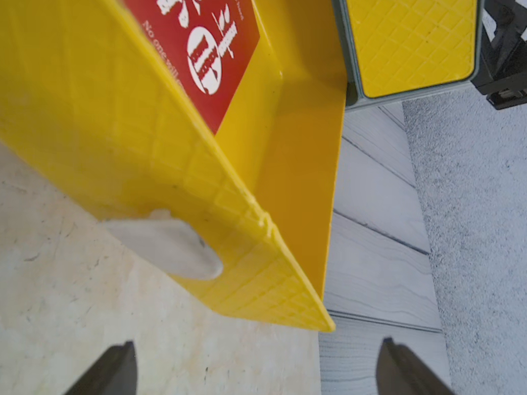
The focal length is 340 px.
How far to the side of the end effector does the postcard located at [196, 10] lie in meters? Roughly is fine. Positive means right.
-0.03

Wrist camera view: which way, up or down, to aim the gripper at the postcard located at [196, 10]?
up

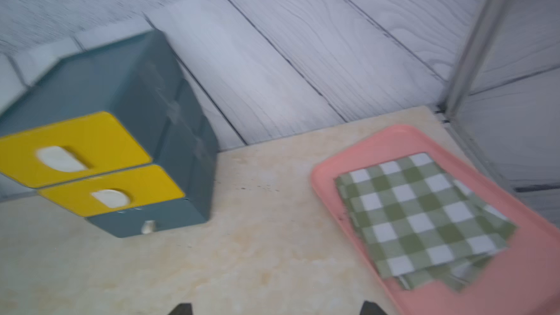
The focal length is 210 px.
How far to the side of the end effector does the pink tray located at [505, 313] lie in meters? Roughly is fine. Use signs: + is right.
0.24

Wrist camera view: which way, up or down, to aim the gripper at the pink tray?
down

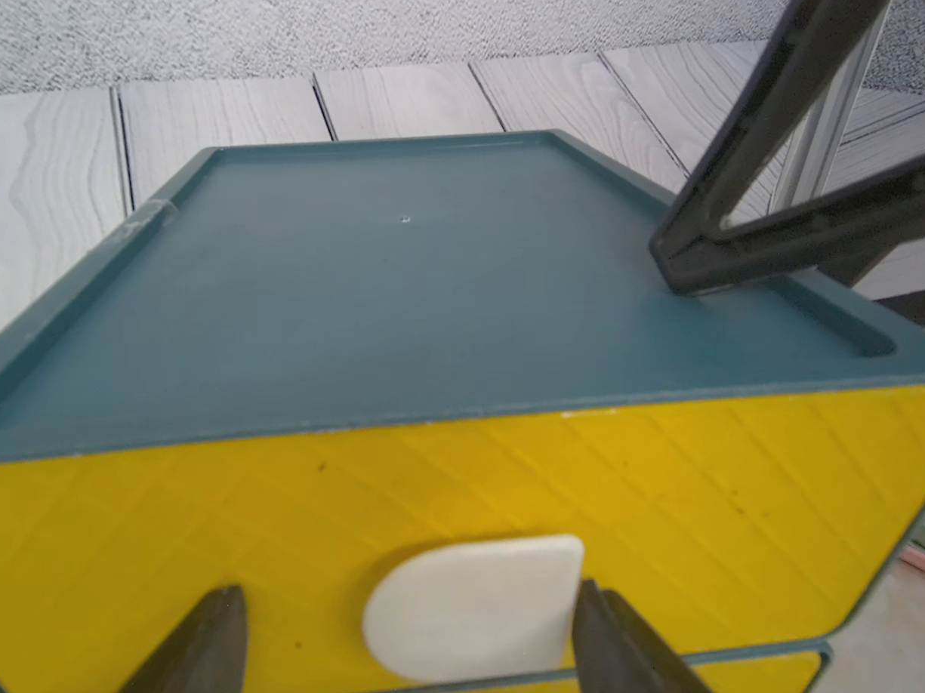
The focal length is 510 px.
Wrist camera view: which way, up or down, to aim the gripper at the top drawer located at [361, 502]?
up

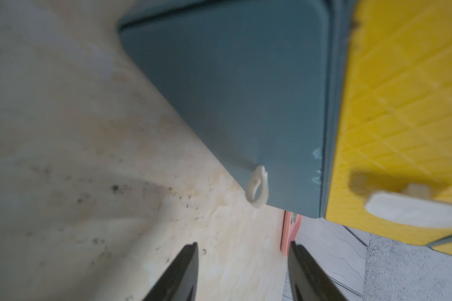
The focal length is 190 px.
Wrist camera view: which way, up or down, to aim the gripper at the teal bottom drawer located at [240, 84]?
up

